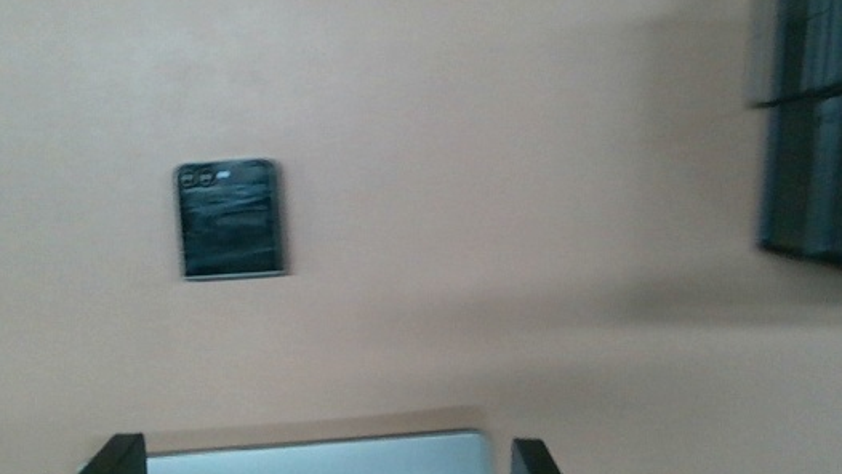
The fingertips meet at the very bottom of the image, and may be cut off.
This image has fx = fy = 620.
> If I want the fingers aimed exactly at the phone @ [231, 224], how do I shift them without going forward? Roughly is fine.
0.09 m to the left and 0.03 m up.
